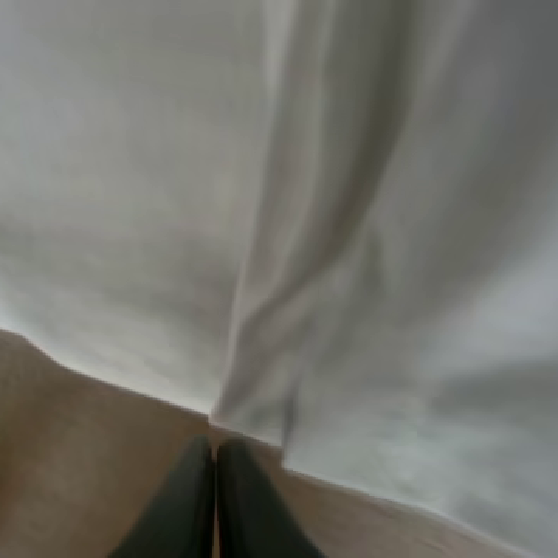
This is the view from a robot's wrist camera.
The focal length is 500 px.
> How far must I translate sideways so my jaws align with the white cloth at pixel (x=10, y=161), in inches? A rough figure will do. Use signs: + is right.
-2
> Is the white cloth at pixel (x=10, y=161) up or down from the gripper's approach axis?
up
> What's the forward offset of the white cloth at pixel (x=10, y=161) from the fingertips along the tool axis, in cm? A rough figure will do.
5
